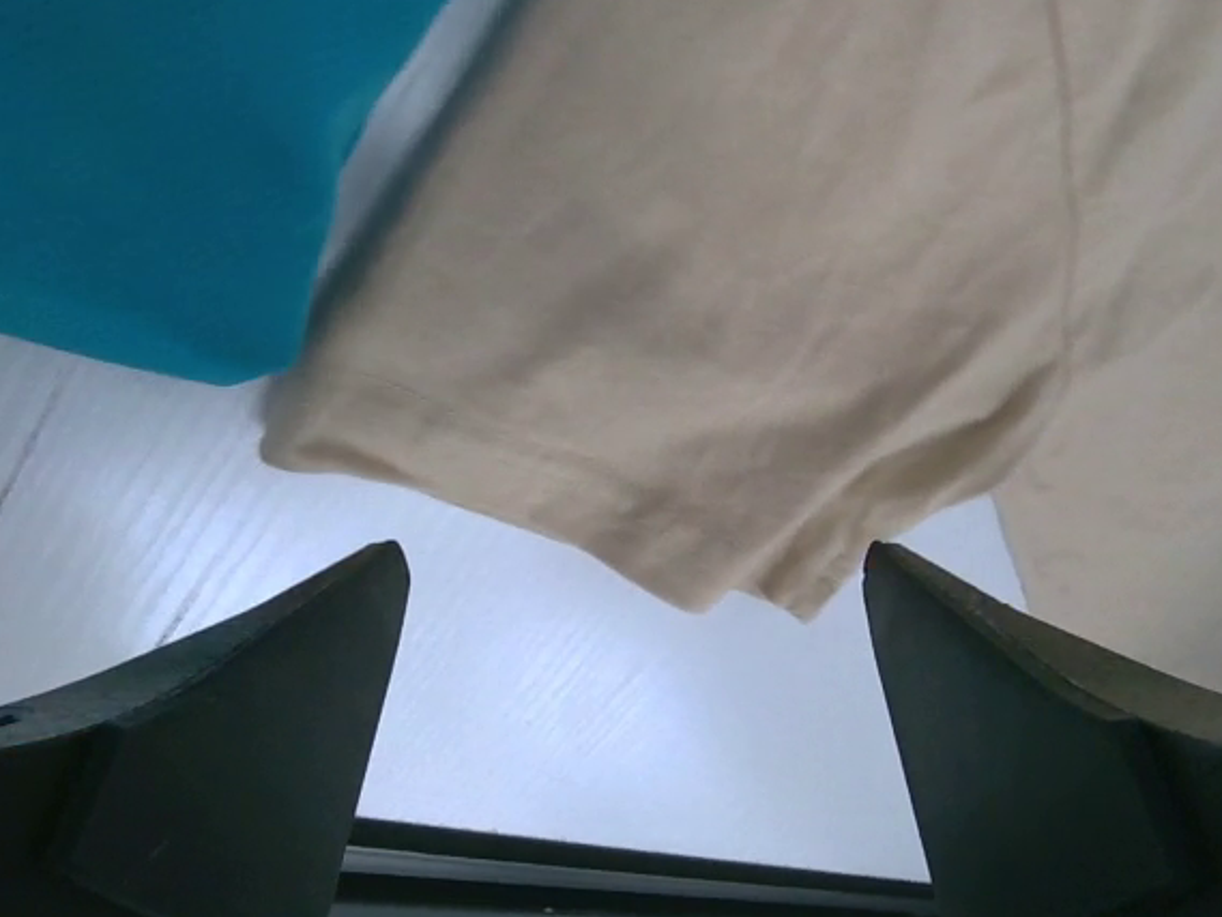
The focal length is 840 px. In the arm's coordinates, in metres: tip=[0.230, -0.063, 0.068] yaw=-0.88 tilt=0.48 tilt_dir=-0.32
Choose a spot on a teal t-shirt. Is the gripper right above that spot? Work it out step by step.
Teal t-shirt: at (159, 93)
Where the gripper would land: (514, 404)
Gap right in the image: about -0.052 m
Gap up in the image: about 0.075 m
Image right, in the arm's axes = (cos(yaw), sin(yaw)) = (cos(-0.88), sin(-0.88)) = (0.637, -0.771)
Image up, in the arm's axes = (-sin(yaw), cos(yaw)) = (0.771, 0.637)
Move = gap right * image right + gap up * image up = -0.052 * (0.637, -0.771) + 0.075 * (0.771, 0.637) = (0.025, 0.088) m
Target = tip + move = (0.230, -0.063) + (0.025, 0.088) = (0.255, 0.025) m
Distance to move = sqrt(0.025^2 + 0.088^2) = 0.091 m
Lined up (within 0.02 m)? 0.091 >= 0.02, so no
